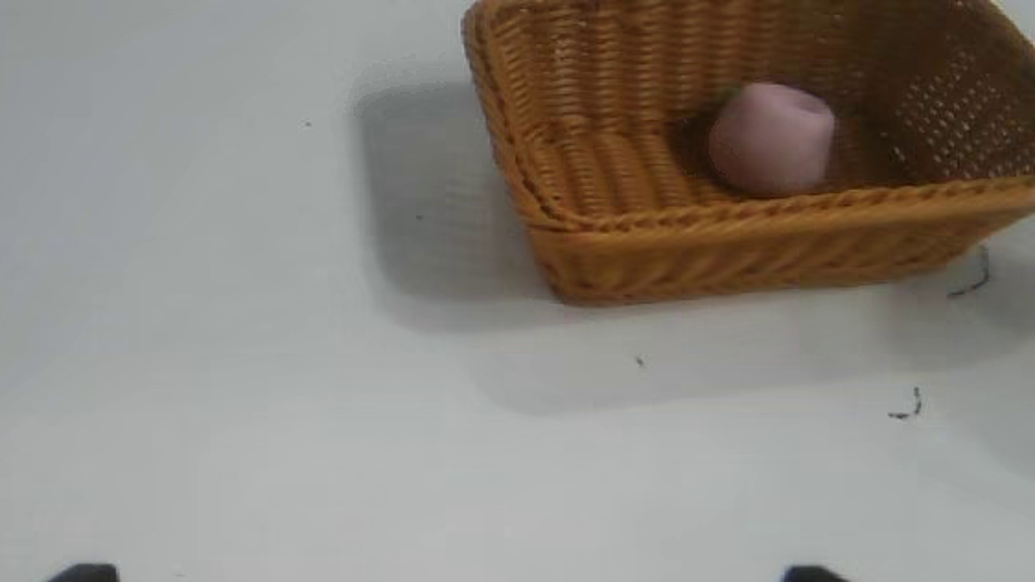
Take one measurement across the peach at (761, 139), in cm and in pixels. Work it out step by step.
Actual span ~ 5.8 cm
Edges: (711, 130), (830, 152)
Span in the image = sqrt((830 - 711)**2 + (152 - 130)**2) = 121 px
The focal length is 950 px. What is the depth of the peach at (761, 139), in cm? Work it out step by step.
Distance from the camera = focal length * actual span / span in the image = 950 * 5.8 / 121 = 45.5 cm
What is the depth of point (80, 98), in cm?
51.8
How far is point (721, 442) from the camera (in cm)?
39.5
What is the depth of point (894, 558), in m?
0.366
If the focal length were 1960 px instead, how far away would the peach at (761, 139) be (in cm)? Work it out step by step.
Distance from the camera = focal length * actual span / span in the image = 1960 * 5.8 / 121 = 94.0 cm
